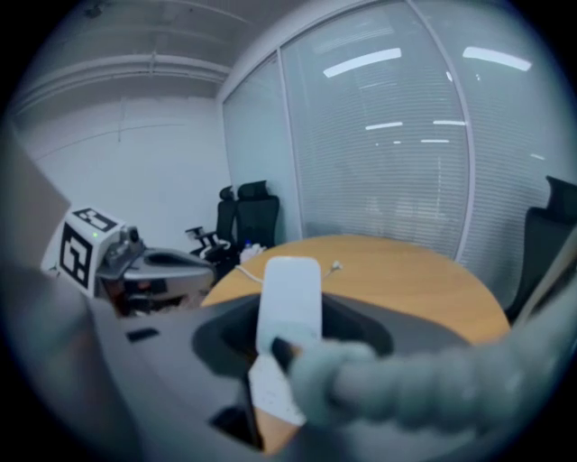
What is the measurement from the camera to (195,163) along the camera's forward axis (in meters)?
1.411

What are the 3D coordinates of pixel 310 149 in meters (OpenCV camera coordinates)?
(0.131, -0.528, 0.848)

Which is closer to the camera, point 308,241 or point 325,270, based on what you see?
point 325,270

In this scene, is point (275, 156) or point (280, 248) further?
point (275, 156)

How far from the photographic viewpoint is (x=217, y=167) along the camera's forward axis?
5.300 feet

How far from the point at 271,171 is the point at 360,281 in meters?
1.075

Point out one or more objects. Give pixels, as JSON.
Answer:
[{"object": "strip", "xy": [270, 392]}, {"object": "charger", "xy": [290, 292]}]

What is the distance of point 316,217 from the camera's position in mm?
988

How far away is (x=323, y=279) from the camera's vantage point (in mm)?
448

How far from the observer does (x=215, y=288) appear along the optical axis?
0.432 m

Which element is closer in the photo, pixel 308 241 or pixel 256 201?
pixel 308 241

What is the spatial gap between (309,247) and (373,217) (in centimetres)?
41.7

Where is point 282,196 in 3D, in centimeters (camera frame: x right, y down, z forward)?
(-7.6, -26.5, 115.7)

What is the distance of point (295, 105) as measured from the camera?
0.793m

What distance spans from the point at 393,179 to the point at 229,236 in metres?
1.562

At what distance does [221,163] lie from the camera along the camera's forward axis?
5.212 ft

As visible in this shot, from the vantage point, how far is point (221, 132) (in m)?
1.497

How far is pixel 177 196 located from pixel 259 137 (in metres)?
1.178
